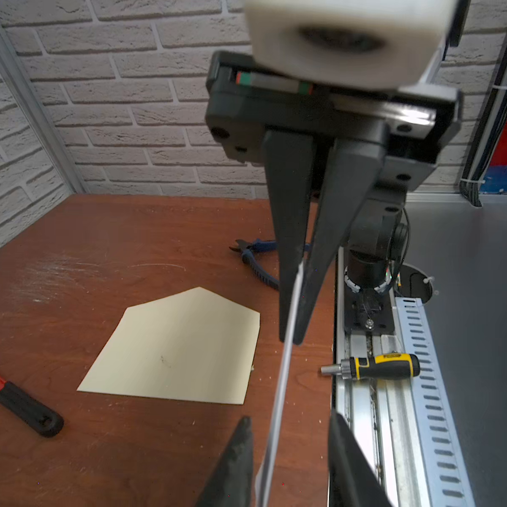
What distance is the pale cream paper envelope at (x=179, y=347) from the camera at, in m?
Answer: 0.41 m.
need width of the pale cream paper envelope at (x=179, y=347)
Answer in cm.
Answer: 22 cm.
